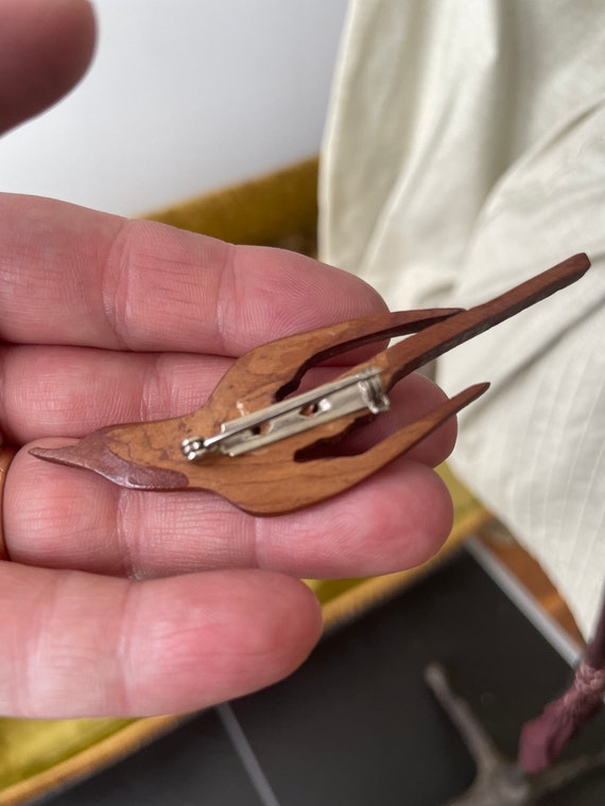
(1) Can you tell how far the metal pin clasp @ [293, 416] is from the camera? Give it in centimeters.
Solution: Approximately 16.2 centimeters.
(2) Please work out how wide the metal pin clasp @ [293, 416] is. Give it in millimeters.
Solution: Approximately 5 millimeters.
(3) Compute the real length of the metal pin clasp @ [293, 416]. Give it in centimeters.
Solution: Approximately 3.1 centimeters.
